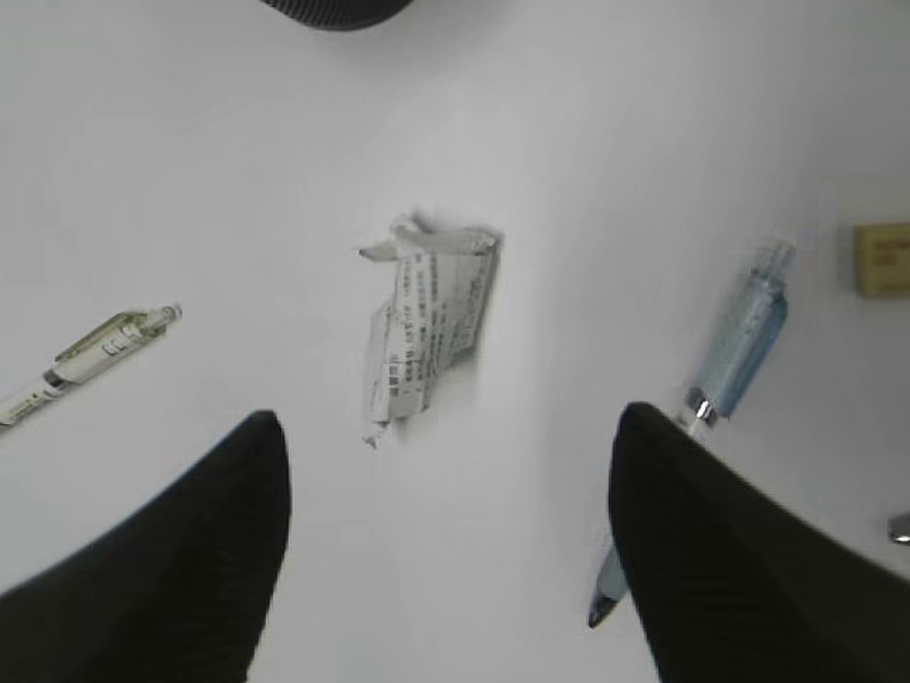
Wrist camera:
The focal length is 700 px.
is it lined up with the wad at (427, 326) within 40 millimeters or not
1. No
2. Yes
2
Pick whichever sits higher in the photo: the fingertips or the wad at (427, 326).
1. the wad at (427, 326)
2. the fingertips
1
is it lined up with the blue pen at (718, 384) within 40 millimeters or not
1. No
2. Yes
1
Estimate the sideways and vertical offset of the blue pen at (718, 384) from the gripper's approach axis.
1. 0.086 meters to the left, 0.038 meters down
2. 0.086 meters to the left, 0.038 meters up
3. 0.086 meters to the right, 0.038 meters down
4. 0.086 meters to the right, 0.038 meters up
3
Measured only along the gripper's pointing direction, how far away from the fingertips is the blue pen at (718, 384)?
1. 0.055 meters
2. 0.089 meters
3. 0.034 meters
2
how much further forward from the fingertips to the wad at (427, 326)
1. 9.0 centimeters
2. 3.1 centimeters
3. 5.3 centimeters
1
